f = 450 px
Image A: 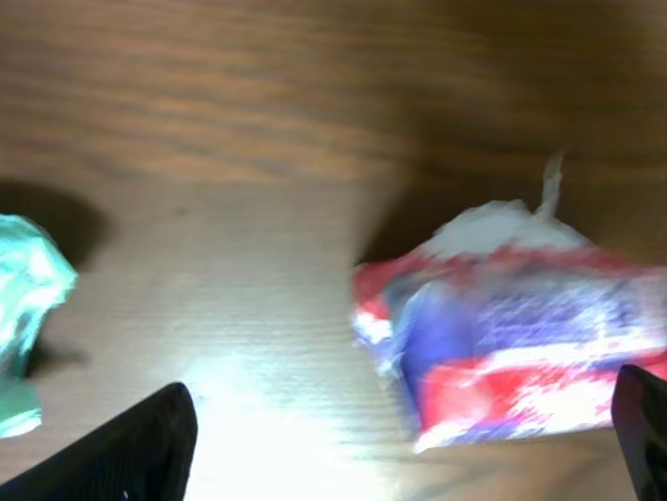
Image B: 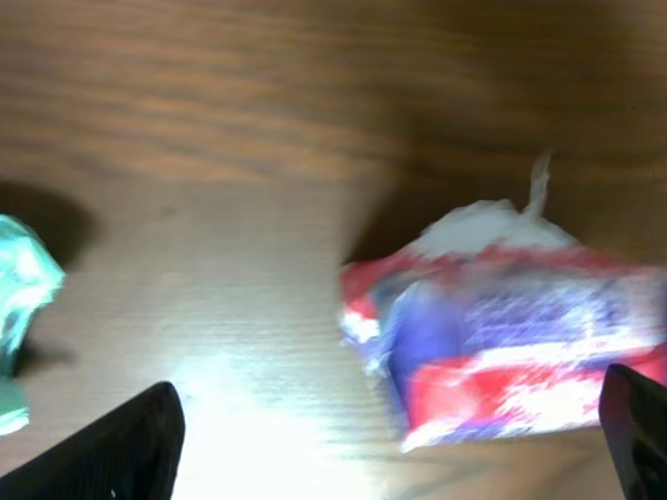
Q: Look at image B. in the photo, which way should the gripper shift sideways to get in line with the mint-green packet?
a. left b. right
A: a
